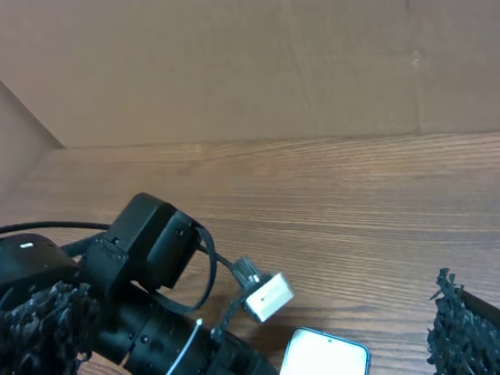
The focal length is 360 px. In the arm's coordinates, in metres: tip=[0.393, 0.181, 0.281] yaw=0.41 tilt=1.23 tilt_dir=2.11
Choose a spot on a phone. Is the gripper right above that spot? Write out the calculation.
Phone: pixel (324, 354)
Where the gripper would land: below the image
Error right in the image: about -0.044 m
Error up in the image: about 0.079 m
Image right, in the arm's axes = (cos(yaw), sin(yaw)) = (cos(0.41), sin(0.41)) = (0.917, 0.399)
Image up, in the arm's axes = (-sin(yaw), cos(yaw)) = (-0.399, 0.917)
Move = error right * image right + error up * image up = -0.044 * (0.917, 0.399) + 0.079 * (-0.399, 0.917) = (-0.072, 0.055) m
New position = tip + move = (0.393, 0.181) + (-0.072, 0.055) = (0.321, 0.236) m
Distance to move = sqrt((-0.072)^2 + 0.055^2) = 0.091 m
Lined up (within 0.02 m)? 0.091 >= 0.02, so no
